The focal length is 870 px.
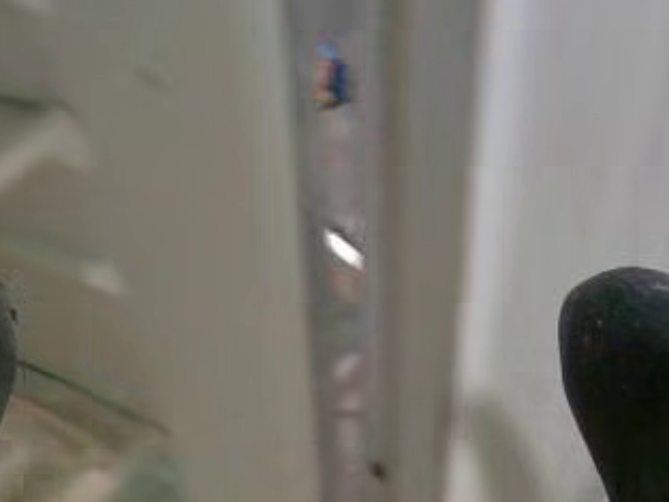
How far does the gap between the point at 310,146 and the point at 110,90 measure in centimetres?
7.3

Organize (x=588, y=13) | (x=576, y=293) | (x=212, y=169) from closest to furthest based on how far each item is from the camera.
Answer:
(x=576, y=293) → (x=588, y=13) → (x=212, y=169)

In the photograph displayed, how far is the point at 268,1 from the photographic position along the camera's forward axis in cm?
24.5

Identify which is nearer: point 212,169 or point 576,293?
point 576,293

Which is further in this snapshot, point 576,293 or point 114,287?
point 114,287

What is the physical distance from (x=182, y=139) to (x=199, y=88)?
0.022 meters

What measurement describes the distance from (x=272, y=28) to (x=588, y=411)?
17.6 centimetres

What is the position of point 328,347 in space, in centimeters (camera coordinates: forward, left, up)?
(32.6, 0.3, -3.6)

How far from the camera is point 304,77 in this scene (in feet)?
0.838

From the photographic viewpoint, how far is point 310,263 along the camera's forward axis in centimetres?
30.3

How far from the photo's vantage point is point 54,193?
326mm

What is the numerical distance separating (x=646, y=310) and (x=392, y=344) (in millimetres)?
220

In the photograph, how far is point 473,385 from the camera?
0.303 meters

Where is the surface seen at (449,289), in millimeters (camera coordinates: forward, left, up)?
(278, -35, -12)

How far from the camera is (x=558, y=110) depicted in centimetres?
23.7

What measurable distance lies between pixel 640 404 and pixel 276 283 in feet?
0.762

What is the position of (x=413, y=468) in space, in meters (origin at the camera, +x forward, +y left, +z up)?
(0.347, -0.030, -0.086)

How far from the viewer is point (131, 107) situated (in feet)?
0.943

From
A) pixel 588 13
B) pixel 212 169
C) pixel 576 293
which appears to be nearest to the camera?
pixel 576 293

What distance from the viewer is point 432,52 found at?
232 mm

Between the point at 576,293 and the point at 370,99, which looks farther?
the point at 370,99

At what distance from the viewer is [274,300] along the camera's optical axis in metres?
0.321

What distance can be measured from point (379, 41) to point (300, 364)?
0.144m
